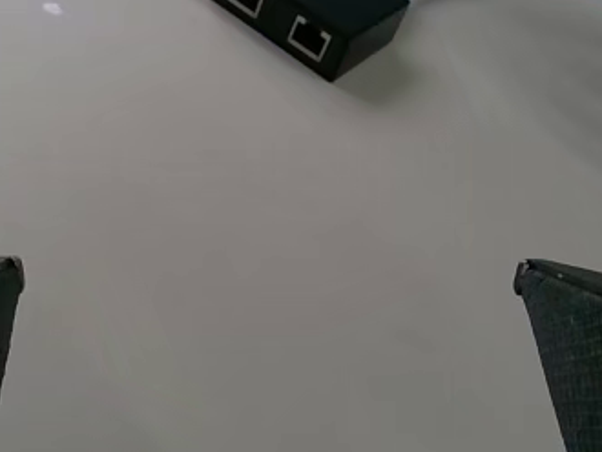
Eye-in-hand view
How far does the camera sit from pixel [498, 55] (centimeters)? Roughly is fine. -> 30
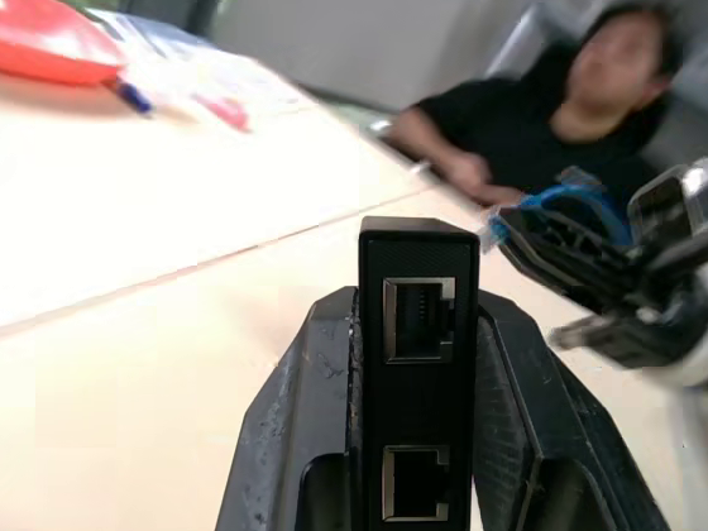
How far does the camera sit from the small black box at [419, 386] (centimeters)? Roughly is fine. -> 8
